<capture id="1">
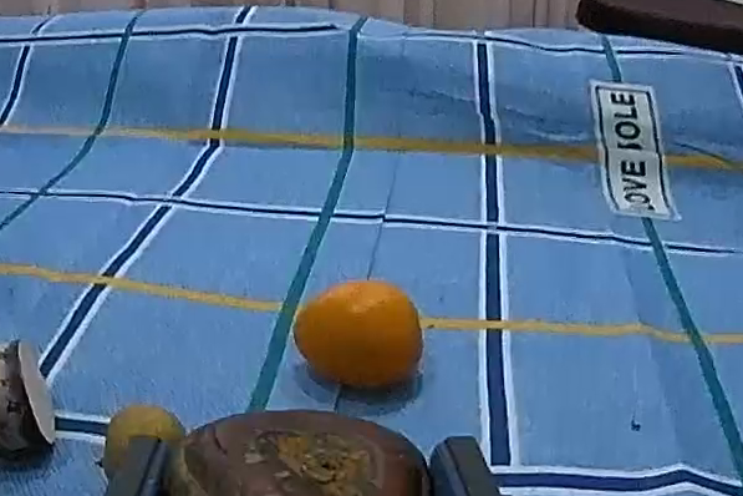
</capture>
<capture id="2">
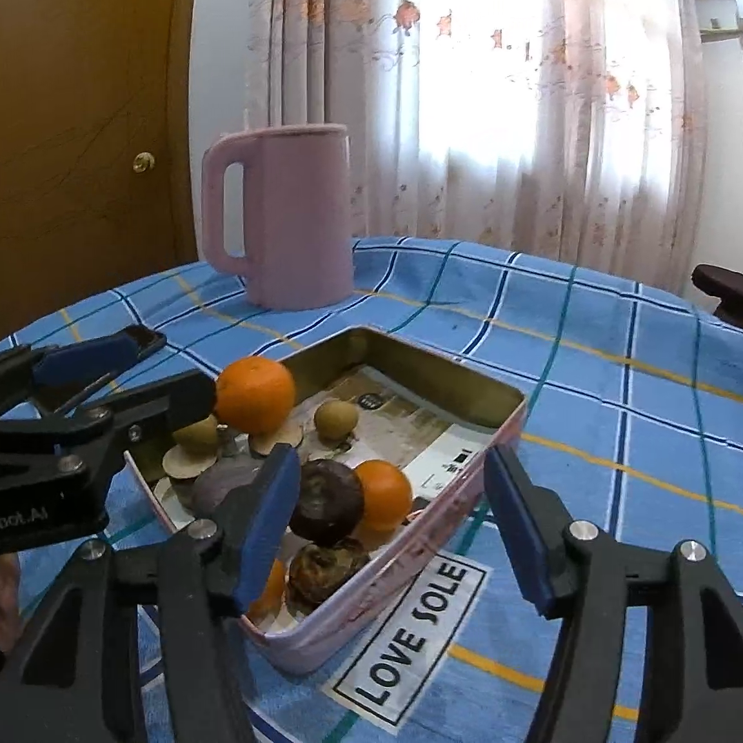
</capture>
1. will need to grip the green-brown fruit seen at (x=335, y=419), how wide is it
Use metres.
0.028 m.
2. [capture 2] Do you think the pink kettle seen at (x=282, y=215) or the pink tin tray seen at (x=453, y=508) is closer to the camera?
The pink tin tray.
